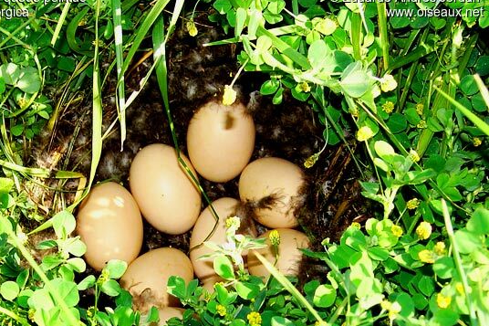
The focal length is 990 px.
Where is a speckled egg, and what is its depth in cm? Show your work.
Pixel: (274, 188)
Edges: (261, 158), (285, 226)
Span in pixels = sqrt((285 - 261)**2 + (226 - 158)**2) = 72 px
Physical span ~ 4.3 cm
Distance = focal length * physical span / span in pixels = 990 * 4.3 / 72 = 59.1 cm
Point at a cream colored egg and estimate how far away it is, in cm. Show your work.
Pixel: (109, 225)
Edges: (102, 268), (108, 182)
Span in pixels = sqrt((108 - 102)**2 + (268 - 182)**2) = 86 px
Physical span ~ 5.2 cm
Distance = focal length * physical span / span in pixels = 990 * 5.2 / 86 = 59.9 cm
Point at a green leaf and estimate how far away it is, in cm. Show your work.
Pixel: (21, 78)
Edges: (1, 68), (39, 86)
Span in pixels = sqrt((39 - 1)**2 + (86 - 68)**2) = 42 px
Physical span ~ 2.3 cm
Distance = focal length * physical span / span in pixels = 990 * 2.3 / 42 = 54.2 cm
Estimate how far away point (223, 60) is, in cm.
60.5
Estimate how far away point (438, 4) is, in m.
0.496
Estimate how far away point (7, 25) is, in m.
0.553
